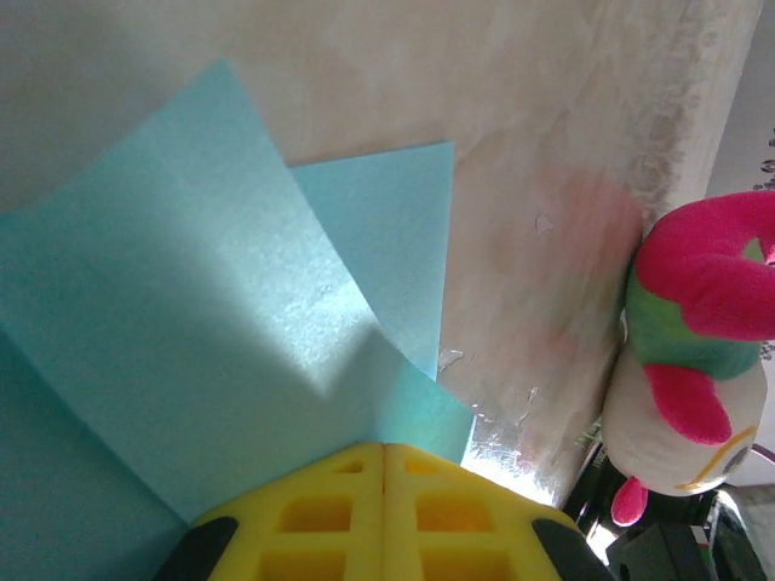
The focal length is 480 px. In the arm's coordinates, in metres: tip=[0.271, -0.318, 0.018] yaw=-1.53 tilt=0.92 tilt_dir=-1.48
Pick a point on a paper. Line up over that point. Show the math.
Paper: pixel (178, 295)
Where the gripper would land: (366, 458)
Gap right in the picture ~ -0.033 m
Gap up in the picture ~ 0.047 m
Picture right, in the arm's axes = (cos(yaw), sin(yaw)) = (cos(-1.53), sin(-1.53)) = (0.041, -0.999)
Picture up, in the arm's axes = (-sin(yaw), cos(yaw)) = (0.999, 0.041)
Move = gap right * picture right + gap up * picture up = -0.033 * (0.041, -0.999) + 0.047 * (0.999, 0.041) = (0.046, 0.035) m
Goal = tip + move = (0.271, -0.318) + (0.046, 0.035) = (0.317, -0.283) m
Length of the move = sqrt(0.046**2 + 0.035**2) = 0.058 m
Already lined up (within 0.02 m)? 0.058 >= 0.02, so no
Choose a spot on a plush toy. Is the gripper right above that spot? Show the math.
Plush toy: pixel (684, 400)
Where the gripper would land: (366, 458)
Gap right in the picture ~ 0.201 m
Gap up in the picture ~ -0.079 m, after correcting for the viewing angle (in raw pixels, the point is above the landing spot)
Picture right, in the arm's axes = (cos(yaw), sin(yaw)) = (cos(-1.53), sin(-1.53)) = (0.041, -0.999)
Picture up, in the arm's axes = (-sin(yaw), cos(yaw)) = (0.999, 0.041)
Move = gap right * picture right + gap up * picture up = 0.201 * (0.041, -0.999) + (-0.079) * (0.999, 0.041) = (-0.071, -0.204) m
Goal = tip + move = (0.271, -0.318) + (-0.071, -0.204) = (0.200, -0.522) m
Length of the move = sqrt((-0.071)**2 + (-0.204)**2) = 0.216 m
Lined up (within 0.02 m)? 0.216 >= 0.02, so no
